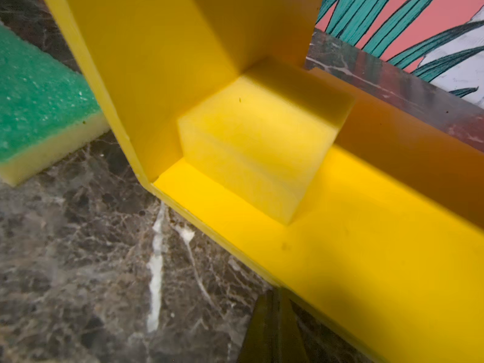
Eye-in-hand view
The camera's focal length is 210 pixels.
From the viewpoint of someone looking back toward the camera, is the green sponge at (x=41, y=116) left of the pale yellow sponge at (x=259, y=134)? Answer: no
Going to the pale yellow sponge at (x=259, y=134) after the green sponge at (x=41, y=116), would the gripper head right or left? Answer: right
